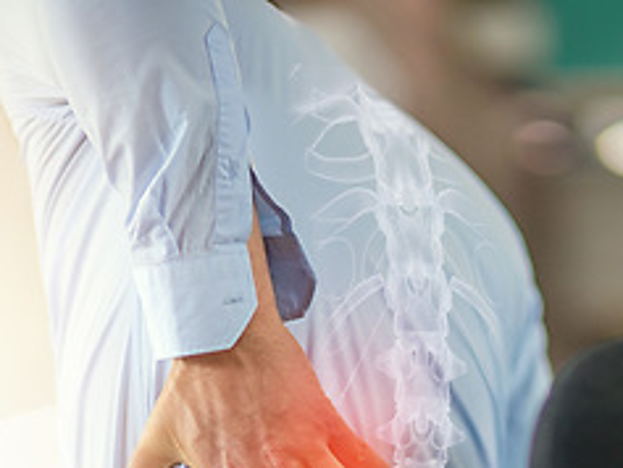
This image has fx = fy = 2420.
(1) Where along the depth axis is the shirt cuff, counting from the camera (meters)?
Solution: Measured from the camera, the shirt cuff is 1.66 m away.
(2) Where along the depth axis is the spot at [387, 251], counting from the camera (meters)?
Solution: Relative to the camera, the spot at [387, 251] sits at a depth of 1.80 m.
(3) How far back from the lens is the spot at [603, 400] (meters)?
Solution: The spot at [603, 400] has a depth from the camera of 1.40 m.
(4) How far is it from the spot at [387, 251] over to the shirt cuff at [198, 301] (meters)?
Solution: A string stretched from the spot at [387, 251] to the shirt cuff at [198, 301] would measure 0.20 m.
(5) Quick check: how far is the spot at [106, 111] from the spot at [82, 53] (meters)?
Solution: The 3D distance between the spot at [106, 111] and the spot at [82, 53] comes to 0.04 m.
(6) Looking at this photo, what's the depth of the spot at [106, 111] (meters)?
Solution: The depth of the spot at [106, 111] is 1.66 m.
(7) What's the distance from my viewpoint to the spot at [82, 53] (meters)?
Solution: From the lens, the spot at [82, 53] is about 1.66 m away.
